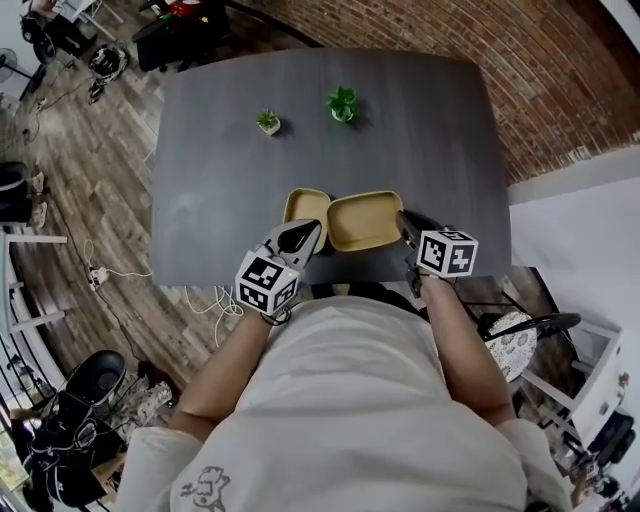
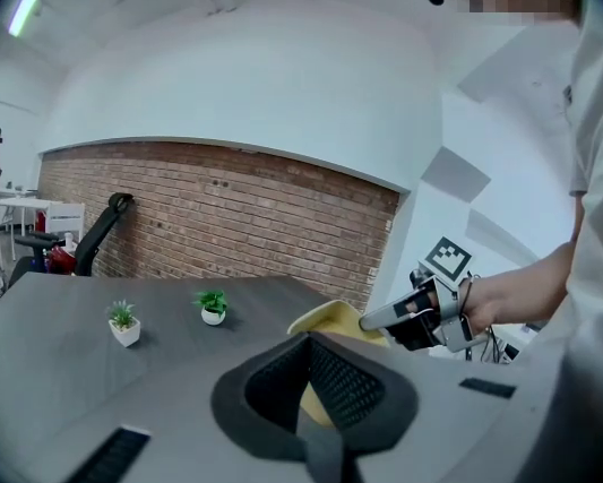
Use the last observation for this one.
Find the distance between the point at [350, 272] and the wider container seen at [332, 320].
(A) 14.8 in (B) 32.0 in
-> B
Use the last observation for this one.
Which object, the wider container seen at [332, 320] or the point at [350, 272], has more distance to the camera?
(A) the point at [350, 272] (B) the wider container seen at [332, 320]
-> A
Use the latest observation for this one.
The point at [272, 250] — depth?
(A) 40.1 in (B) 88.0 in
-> A
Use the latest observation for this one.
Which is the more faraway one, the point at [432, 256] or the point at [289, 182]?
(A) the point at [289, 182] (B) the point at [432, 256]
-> A
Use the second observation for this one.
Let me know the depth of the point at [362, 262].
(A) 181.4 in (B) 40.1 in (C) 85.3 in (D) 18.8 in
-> B
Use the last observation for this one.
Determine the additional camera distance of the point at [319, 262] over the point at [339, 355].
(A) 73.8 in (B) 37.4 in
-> B
